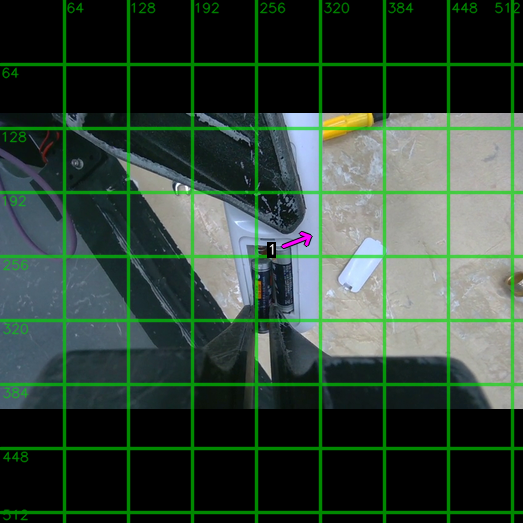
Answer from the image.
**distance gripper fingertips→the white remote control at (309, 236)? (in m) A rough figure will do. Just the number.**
0.05

